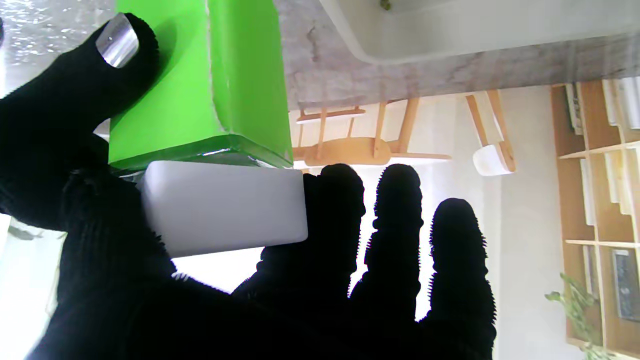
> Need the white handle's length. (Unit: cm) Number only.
4.9
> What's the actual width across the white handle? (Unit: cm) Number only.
2.6
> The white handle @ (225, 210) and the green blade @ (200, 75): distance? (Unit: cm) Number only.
5.0
